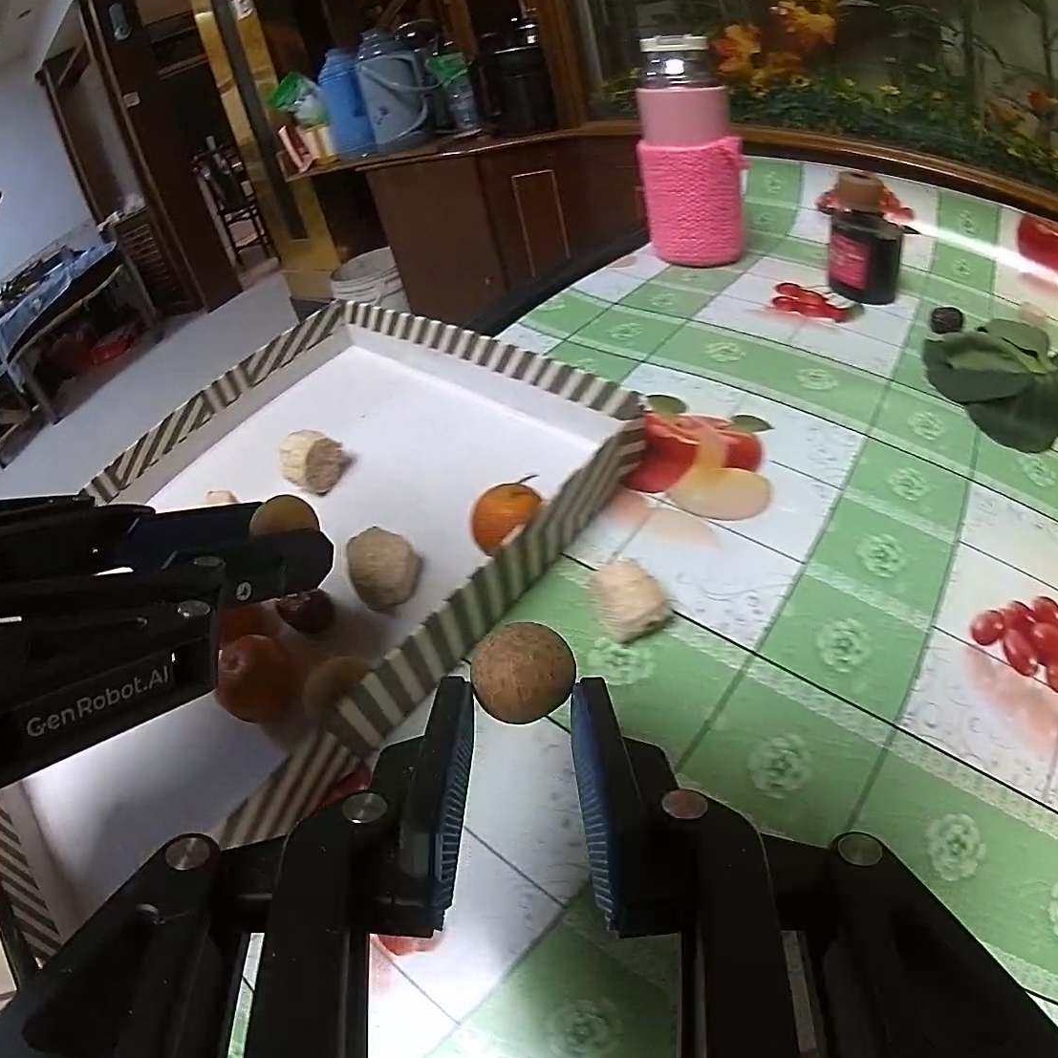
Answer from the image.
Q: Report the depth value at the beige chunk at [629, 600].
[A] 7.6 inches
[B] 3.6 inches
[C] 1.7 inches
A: [A]
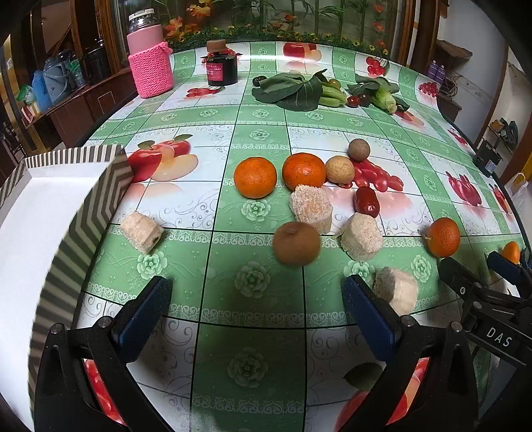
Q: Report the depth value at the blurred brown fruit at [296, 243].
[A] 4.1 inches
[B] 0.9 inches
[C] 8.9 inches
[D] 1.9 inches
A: [A]
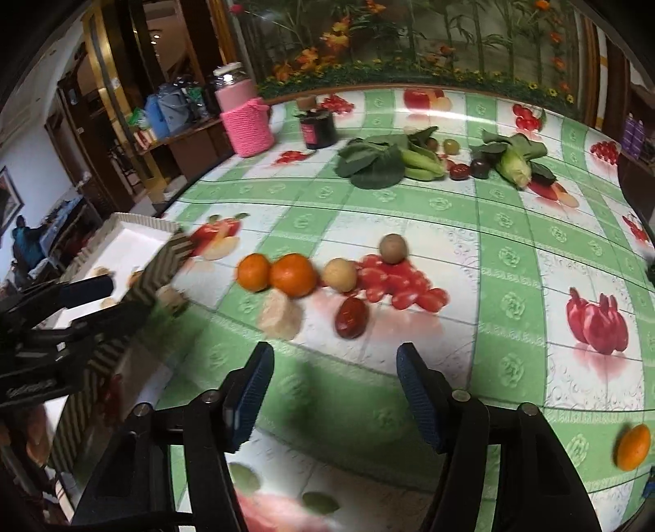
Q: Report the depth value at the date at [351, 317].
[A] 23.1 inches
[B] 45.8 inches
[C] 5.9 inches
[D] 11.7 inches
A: [C]
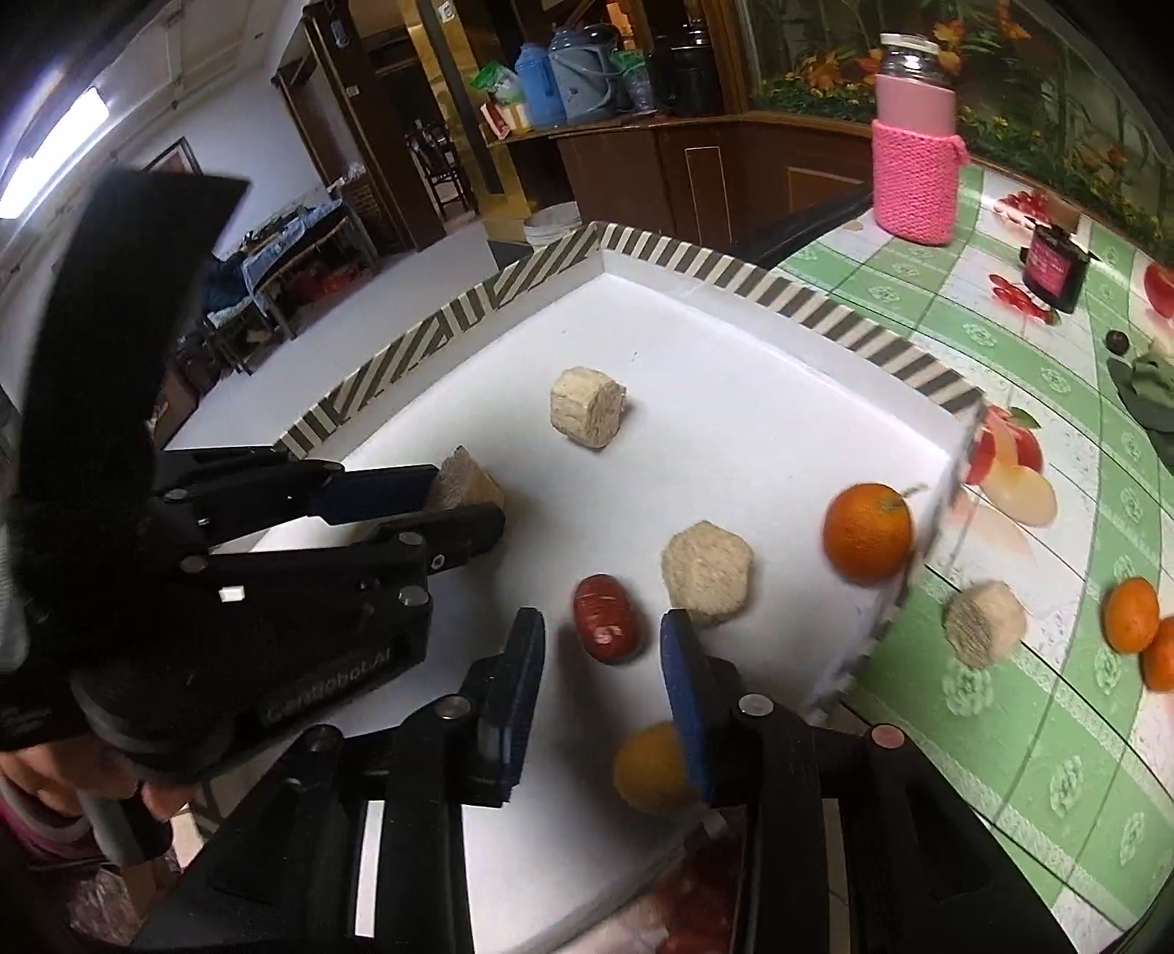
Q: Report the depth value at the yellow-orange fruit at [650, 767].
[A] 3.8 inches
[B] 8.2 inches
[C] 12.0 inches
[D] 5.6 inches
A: [A]
